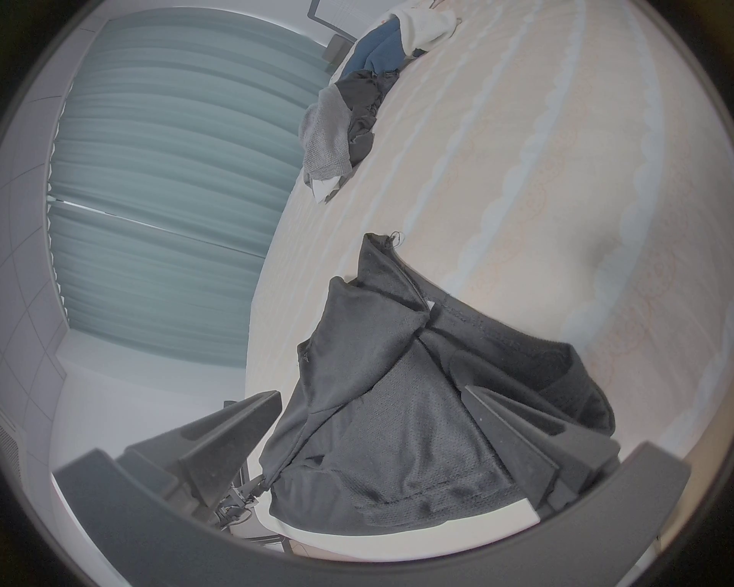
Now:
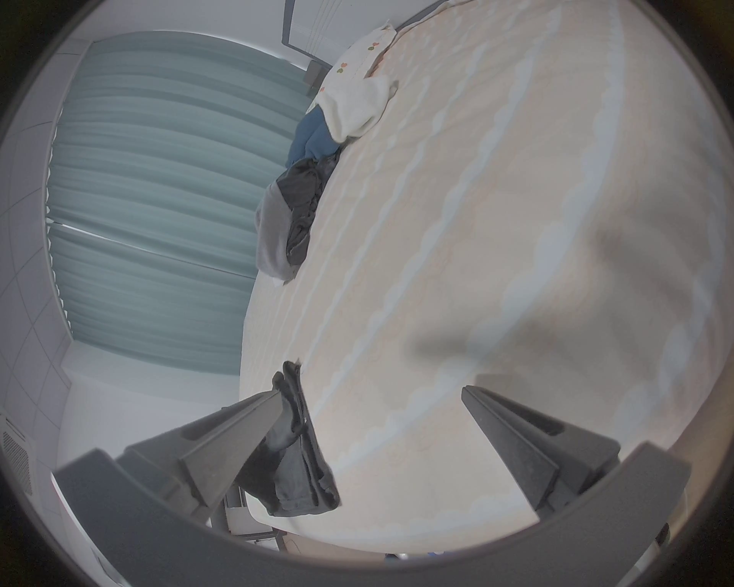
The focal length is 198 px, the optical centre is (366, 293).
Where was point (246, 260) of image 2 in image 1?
[254, 238]
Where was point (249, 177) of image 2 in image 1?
[263, 148]
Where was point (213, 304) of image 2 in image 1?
[217, 286]
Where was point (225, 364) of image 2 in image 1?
[227, 354]
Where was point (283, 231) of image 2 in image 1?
[342, 124]
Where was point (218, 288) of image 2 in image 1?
[224, 269]
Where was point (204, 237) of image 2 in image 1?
[211, 211]
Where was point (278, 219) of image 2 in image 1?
[337, 113]
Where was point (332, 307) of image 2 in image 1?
[461, 129]
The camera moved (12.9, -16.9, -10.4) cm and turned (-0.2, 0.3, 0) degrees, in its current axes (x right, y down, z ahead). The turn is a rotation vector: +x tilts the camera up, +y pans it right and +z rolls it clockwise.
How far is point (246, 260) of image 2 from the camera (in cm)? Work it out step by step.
Match in image 1: (254, 238)
Lens distortion: too large to triangulate
Estimated depth ~ 155.9 cm
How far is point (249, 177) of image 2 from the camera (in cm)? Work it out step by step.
Match in image 1: (263, 148)
Lens distortion: too large to triangulate
Estimated depth ~ 119.6 cm
